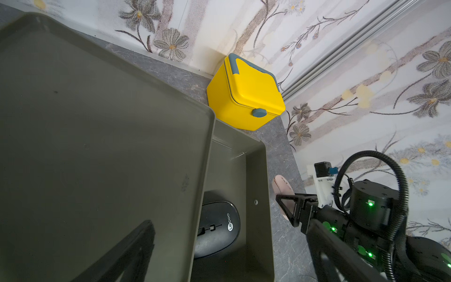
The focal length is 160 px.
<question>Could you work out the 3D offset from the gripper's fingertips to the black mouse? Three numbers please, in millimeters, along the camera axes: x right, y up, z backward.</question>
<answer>(-14, -61, -108)</answer>
